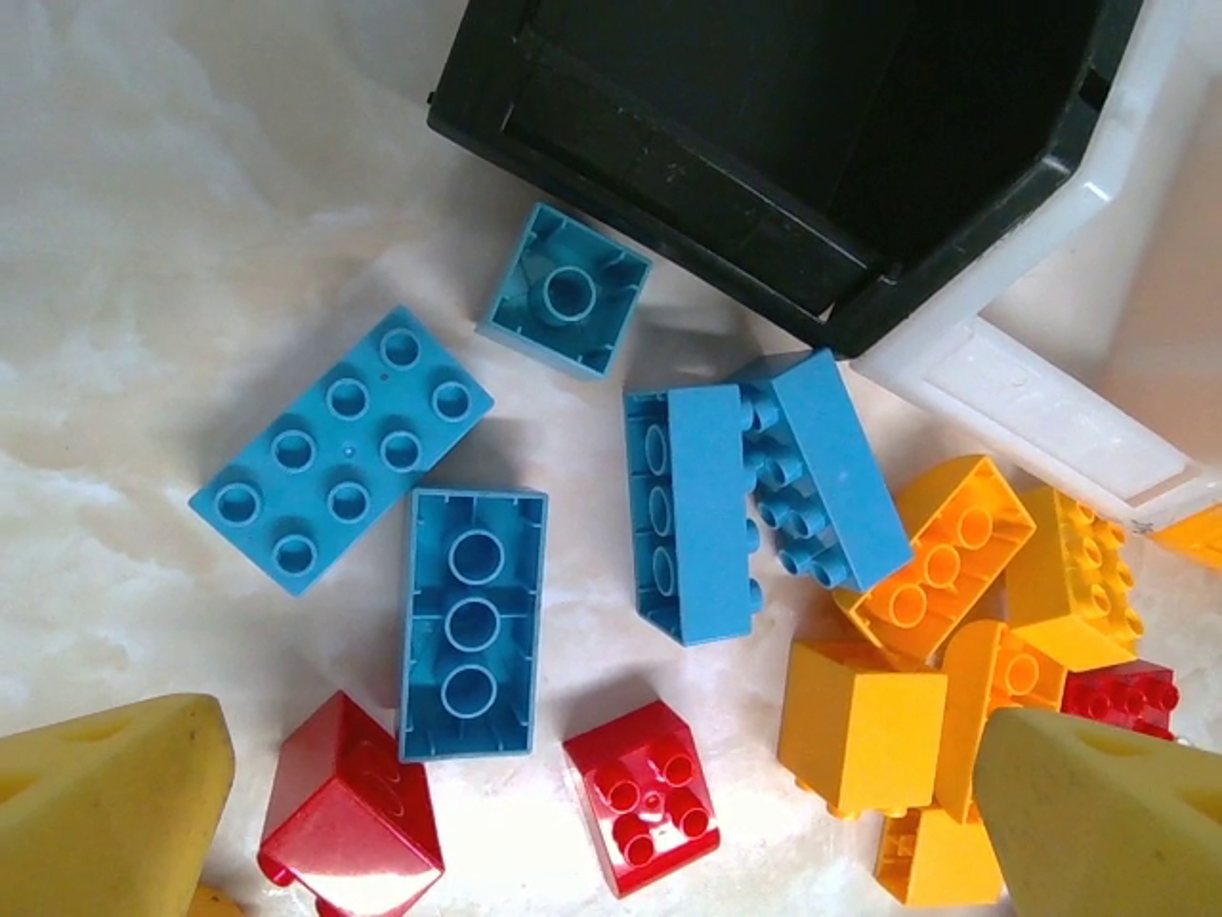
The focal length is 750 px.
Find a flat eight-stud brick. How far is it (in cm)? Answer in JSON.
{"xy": [340, 449], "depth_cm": 16.8}
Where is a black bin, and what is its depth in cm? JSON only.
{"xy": [802, 134], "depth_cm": 21.7}
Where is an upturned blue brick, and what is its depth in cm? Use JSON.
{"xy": [472, 621], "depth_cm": 18.1}
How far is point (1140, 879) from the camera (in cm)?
6.7
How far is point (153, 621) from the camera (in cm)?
17.6
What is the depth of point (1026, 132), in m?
0.16
